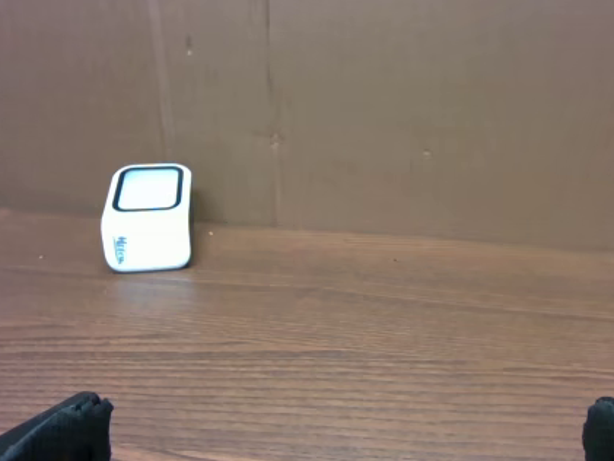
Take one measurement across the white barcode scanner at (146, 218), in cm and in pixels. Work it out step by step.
Physical span: about 8.8 cm
Edges: (102, 218), (188, 218)
Span in the image = 188 - 102 = 86 px
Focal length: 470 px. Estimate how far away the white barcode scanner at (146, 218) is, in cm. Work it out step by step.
Distance = focal length * physical span / span in the image = 470 * 8.8 / 86 = 48.1 cm
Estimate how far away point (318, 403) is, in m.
0.352
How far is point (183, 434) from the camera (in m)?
0.322
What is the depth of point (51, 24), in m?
0.571
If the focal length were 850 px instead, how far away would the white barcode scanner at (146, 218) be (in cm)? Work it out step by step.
Distance = focal length * physical span / span in the image = 850 * 8.8 / 86 = 87.0 cm
